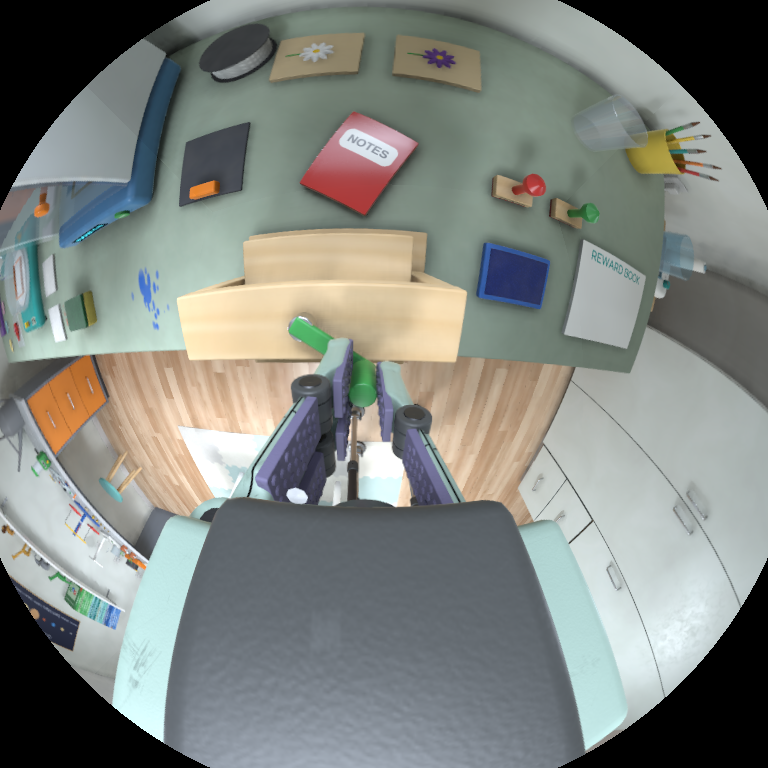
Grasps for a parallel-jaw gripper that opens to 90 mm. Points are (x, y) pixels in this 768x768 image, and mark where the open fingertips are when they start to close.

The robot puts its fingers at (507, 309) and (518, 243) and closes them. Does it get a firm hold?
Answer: Yes

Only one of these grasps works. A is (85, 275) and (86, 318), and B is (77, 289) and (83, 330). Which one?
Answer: B

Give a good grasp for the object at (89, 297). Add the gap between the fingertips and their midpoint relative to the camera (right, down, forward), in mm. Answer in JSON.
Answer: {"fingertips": [[79, 289], [87, 329]], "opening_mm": 83, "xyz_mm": [-580, -143, 219]}

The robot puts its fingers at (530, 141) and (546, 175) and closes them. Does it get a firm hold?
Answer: No

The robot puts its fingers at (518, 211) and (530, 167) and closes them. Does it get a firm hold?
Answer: Yes

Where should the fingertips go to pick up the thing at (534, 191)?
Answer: [[514, 170], [531, 207]]

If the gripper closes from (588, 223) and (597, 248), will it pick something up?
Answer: No

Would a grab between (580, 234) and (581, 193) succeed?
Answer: Yes

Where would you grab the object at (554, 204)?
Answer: [[578, 230], [581, 197]]

